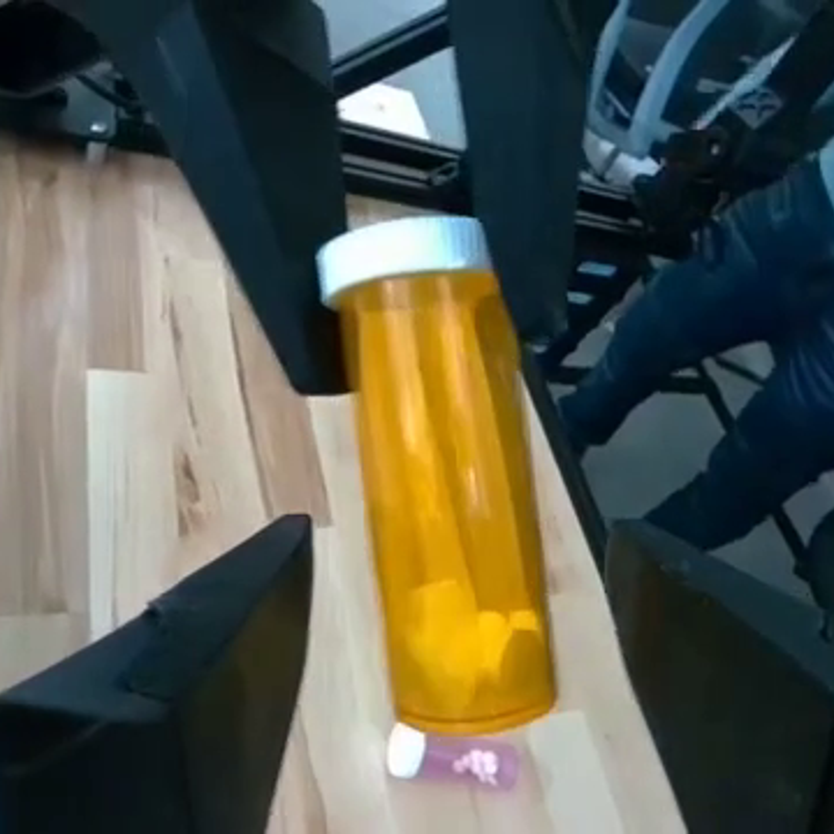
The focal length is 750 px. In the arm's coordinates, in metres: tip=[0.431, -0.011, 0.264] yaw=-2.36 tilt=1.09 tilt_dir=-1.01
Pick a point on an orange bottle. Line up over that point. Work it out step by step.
Orange bottle: at (436, 522)
Where the gripper would land: below the image
Gap right in the image ~ -0.011 m
Gap up in the image ~ -0.004 m
Image right, in the arm's axes = (cos(yaw), sin(yaw)) = (cos(-2.36), sin(-2.36)) = (-0.710, -0.704)
Image up, in the arm's axes = (-sin(yaw), cos(yaw)) = (0.704, -0.710)
Move = gap right * image right + gap up * image up = -0.011 * (-0.710, -0.704) + (-0.004) * (0.704, -0.710) = (0.005, 0.011) m
Goal = tip + move = (0.431, -0.011) + (0.005, 0.011) = (0.436, 0.000) m
Length of the move = sqrt(0.005**2 + 0.011**2) = 0.012 m
Lined up before moving (within 0.02 m)? 0.012 < 0.02, so yes
